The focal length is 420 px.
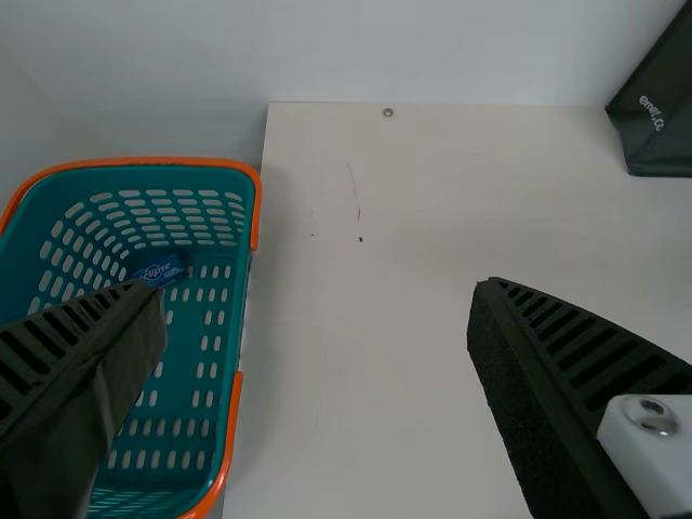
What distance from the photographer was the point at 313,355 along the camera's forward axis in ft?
1.442

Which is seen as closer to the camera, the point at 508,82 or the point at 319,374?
the point at 319,374

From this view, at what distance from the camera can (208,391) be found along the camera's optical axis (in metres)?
0.552

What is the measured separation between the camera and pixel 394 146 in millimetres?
577

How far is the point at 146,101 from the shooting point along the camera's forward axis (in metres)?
0.590

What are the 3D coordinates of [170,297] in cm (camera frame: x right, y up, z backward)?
(-25.6, -6.6, -61.3)

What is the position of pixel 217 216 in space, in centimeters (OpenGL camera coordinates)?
(-17.4, 4.9, -57.3)

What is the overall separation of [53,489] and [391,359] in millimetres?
389

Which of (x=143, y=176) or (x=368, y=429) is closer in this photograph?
(x=368, y=429)

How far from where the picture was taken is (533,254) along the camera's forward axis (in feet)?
1.647

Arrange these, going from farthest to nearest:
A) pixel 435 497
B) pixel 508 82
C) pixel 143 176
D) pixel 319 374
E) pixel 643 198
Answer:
pixel 508 82 → pixel 643 198 → pixel 143 176 → pixel 319 374 → pixel 435 497

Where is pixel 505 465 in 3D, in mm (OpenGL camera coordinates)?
(150, -201, -394)

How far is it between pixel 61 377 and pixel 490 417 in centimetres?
41.4

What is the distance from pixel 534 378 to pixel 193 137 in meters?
0.670

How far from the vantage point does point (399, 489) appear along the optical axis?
38.4 centimetres

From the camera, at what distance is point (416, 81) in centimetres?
59.1

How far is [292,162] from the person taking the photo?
1.825 ft

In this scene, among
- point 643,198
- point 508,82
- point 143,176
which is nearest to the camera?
point 143,176

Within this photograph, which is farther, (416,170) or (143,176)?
(416,170)

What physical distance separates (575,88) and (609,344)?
0.664 metres

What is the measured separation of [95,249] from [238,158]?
0.854 ft

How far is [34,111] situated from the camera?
56.9 cm

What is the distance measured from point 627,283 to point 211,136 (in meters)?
0.604
